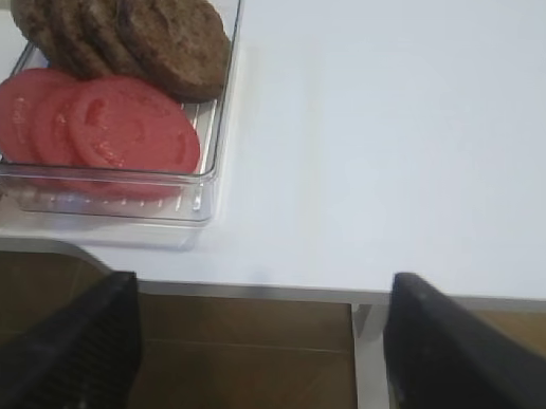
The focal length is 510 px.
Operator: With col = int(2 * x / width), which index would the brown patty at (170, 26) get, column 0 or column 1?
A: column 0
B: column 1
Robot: A: column 0
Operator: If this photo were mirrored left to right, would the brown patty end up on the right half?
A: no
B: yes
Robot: B: yes
